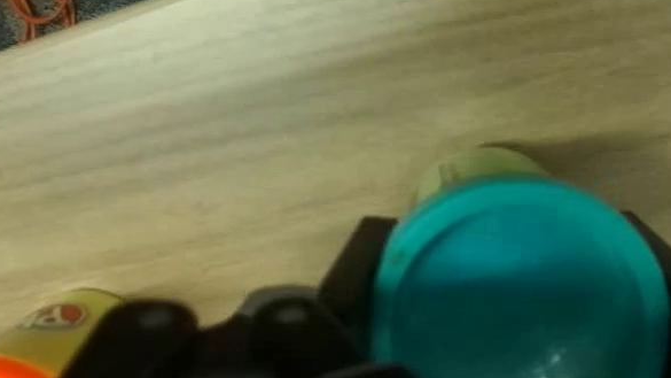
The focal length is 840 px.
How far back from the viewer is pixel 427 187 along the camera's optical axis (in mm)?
185

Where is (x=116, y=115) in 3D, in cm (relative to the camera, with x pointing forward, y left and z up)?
(20.7, 5.4, 1.8)

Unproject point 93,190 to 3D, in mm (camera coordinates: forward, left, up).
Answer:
(214, 61, 0)

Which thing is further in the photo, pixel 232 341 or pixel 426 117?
pixel 426 117

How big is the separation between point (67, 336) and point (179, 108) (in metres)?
0.059

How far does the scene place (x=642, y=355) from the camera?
14.1 cm

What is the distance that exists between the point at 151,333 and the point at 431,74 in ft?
0.327

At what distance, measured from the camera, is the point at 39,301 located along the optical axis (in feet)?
0.744

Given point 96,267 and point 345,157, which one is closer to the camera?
point 345,157

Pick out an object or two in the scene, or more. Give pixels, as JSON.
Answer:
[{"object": "green cup", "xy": [486, 163]}]

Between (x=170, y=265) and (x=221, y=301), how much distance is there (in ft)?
0.053

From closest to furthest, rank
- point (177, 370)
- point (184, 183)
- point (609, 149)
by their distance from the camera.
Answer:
point (177, 370) < point (609, 149) < point (184, 183)

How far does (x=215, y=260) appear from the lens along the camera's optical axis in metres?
0.214

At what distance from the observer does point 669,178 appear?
189 millimetres

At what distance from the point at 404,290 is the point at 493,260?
1.6cm

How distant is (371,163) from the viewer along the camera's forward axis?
200 millimetres

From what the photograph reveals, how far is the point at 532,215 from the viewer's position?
0.143 m

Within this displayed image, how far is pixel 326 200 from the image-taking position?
0.204m
